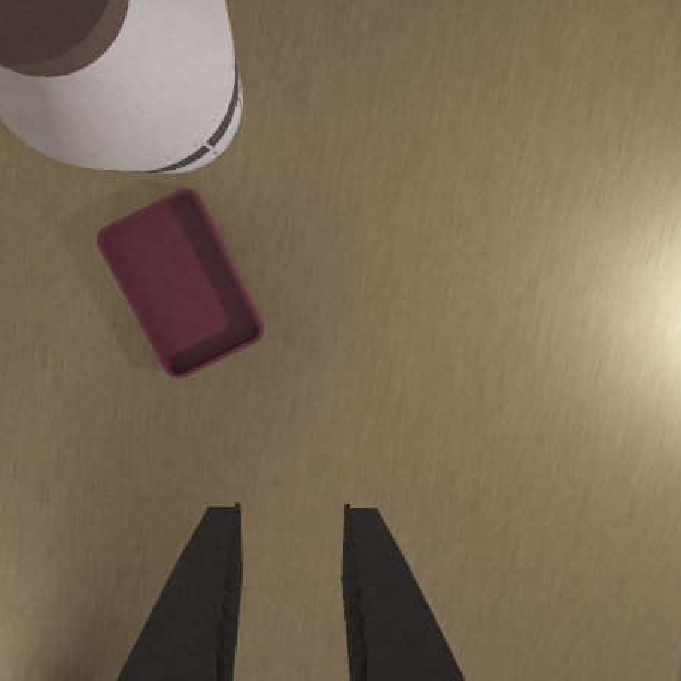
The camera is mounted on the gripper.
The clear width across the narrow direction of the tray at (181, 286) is 1.7 inches.
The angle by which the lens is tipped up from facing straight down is 15°.
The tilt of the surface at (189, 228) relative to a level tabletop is 0°.
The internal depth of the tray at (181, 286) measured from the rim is 0.3 inches.
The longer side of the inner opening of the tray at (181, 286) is 2.6 inches.
